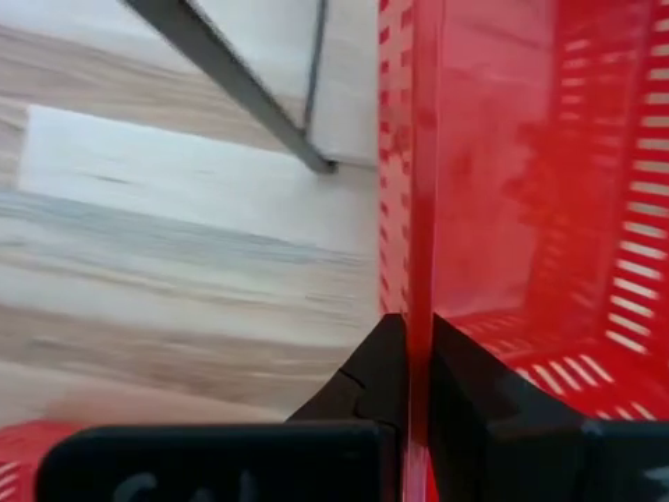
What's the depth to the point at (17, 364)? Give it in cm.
24.5 cm

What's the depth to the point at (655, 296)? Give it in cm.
15.1 cm

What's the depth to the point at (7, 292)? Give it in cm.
24.4 cm

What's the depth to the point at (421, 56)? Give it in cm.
7.0 cm

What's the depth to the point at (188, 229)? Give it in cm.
24.0 cm

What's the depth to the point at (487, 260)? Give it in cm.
17.1 cm

